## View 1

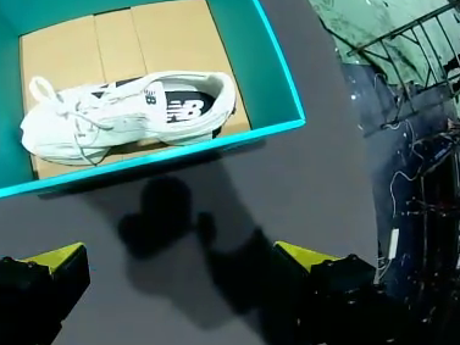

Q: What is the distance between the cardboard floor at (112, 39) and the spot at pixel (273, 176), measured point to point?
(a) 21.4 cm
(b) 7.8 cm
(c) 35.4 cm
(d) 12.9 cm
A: c
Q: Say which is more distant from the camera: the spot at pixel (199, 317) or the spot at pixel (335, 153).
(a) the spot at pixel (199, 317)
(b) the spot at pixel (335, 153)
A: b
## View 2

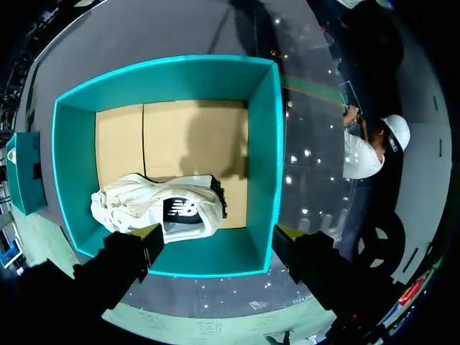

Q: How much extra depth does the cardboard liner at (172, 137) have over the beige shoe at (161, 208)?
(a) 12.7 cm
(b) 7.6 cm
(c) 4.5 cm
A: b
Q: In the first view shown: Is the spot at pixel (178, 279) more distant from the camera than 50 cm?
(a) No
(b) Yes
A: a
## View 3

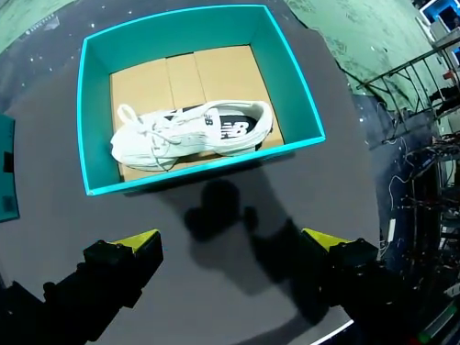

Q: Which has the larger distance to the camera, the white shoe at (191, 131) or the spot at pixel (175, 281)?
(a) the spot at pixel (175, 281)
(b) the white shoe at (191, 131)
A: a
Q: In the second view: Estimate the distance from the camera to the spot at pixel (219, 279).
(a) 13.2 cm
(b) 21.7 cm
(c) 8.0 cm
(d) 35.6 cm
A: d
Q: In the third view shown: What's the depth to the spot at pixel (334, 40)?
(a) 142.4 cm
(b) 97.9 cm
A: a
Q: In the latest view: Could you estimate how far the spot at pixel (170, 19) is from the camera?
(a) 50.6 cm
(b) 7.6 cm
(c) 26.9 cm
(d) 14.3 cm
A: c
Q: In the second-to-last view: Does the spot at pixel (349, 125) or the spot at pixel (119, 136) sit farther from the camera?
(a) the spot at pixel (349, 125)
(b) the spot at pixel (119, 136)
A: a
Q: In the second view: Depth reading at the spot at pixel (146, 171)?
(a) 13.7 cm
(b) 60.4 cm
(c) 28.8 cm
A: c
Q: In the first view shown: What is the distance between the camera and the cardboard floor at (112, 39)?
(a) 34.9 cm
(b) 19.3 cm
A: a
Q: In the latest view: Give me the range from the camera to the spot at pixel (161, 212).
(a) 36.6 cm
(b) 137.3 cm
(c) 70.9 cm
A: a
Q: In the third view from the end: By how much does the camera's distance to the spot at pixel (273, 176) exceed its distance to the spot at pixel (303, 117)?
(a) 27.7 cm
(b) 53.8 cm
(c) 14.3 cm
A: c
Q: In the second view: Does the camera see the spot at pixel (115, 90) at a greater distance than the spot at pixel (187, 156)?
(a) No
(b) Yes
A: a
